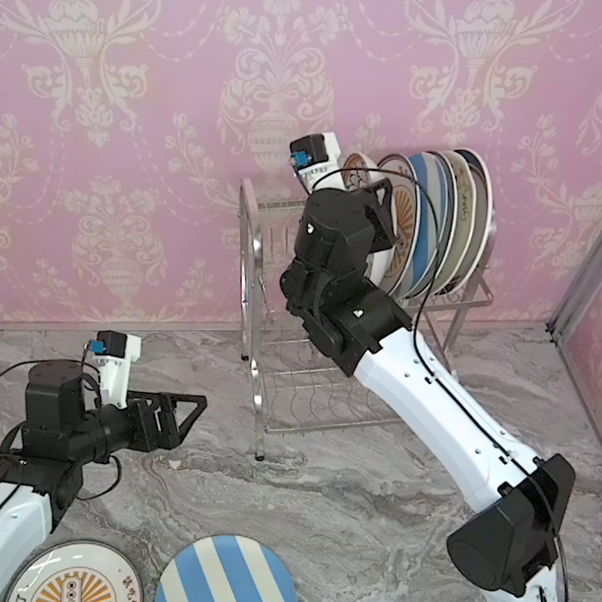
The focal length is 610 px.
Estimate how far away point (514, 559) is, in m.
0.547
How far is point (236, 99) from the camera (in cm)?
91.6
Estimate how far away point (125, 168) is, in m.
1.003
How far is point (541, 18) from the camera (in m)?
0.824
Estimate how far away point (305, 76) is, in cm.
89.2
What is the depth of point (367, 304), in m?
0.614
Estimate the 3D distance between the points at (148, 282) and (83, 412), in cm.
55.5
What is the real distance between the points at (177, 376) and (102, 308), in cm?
22.6
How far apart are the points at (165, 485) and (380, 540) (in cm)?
35.3
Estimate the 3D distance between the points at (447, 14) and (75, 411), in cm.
71.8
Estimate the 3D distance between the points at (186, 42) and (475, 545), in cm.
74.8
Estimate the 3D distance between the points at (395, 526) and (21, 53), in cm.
89.2
